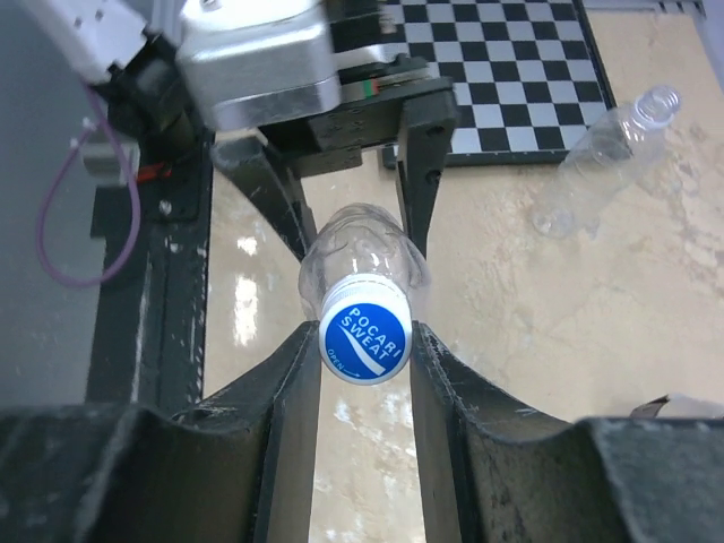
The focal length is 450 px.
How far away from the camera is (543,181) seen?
0.554 m

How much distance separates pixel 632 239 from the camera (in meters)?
0.536

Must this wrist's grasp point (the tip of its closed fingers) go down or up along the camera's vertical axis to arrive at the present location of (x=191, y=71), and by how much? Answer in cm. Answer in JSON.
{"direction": "up", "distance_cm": 7.3}

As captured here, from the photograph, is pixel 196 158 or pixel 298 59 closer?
pixel 298 59

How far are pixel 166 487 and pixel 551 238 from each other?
1.812 ft

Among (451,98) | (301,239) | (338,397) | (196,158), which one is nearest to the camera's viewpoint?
(338,397)

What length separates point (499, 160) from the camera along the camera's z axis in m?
0.537

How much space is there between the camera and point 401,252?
18.6cm

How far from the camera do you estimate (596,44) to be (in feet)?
2.008

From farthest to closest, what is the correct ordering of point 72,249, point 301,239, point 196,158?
point 196,158 > point 72,249 > point 301,239

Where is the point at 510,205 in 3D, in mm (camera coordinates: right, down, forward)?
(170, -89, 540)

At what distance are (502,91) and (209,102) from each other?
53.2 centimetres

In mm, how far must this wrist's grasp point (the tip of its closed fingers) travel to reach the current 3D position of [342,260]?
39

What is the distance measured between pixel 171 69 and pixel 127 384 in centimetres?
30.8

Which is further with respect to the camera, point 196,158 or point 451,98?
point 196,158

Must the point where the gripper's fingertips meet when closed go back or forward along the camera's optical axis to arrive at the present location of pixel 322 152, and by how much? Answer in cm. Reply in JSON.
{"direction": "forward", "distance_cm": 7.0}

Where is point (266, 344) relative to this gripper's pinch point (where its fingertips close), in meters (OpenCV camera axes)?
(-0.108, 0.051, 0.317)

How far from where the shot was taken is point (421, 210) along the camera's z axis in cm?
22.5

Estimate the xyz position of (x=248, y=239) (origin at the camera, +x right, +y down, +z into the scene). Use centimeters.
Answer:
(-13.9, -4.4, 50.5)

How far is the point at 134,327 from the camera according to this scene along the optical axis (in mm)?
457

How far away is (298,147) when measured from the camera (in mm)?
222

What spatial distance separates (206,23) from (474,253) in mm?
433

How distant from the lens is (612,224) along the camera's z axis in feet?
1.776

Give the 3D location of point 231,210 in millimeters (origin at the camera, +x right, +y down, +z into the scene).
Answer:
(-162, -78, 515)

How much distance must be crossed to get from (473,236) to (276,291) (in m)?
0.235

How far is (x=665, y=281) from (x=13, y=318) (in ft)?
2.365
